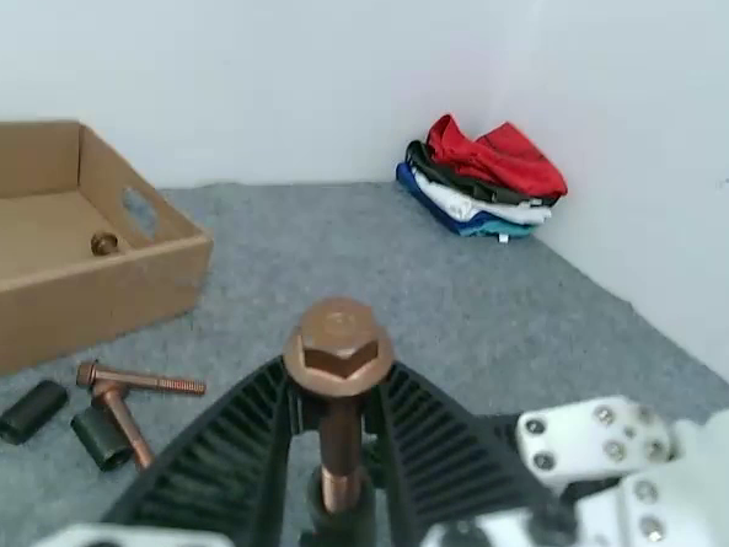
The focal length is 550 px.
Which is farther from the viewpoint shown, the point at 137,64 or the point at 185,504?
the point at 137,64

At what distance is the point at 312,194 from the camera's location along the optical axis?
2.128 ft

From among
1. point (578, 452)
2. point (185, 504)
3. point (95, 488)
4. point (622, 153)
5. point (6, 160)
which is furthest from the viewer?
point (622, 153)

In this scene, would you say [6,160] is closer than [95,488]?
No

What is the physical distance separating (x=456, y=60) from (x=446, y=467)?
69.3 centimetres

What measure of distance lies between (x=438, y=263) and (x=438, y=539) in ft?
1.793

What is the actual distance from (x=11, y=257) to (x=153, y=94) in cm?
19.1

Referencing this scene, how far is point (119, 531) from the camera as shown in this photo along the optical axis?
2.90 inches

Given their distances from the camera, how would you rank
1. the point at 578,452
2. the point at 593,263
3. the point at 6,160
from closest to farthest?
the point at 578,452
the point at 6,160
the point at 593,263

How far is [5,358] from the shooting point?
0.320 meters

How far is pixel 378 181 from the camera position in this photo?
74.8 cm

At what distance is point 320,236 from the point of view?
575mm

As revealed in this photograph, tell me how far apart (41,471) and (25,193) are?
259mm

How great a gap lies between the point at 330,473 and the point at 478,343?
1.297 ft

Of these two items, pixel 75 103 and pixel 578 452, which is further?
pixel 75 103

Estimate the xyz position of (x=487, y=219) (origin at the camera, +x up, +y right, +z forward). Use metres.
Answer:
(0.068, 0.155, 0.698)

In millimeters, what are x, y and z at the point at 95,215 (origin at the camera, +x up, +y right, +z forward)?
(49, -226, 470)

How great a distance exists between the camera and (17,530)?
26.3 cm

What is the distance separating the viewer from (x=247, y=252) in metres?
0.511

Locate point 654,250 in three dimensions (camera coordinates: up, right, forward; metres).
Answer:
(0.028, 0.343, 0.655)

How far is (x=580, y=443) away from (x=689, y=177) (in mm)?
569

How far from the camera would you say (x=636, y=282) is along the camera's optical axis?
679 millimetres

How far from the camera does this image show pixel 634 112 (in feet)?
2.116
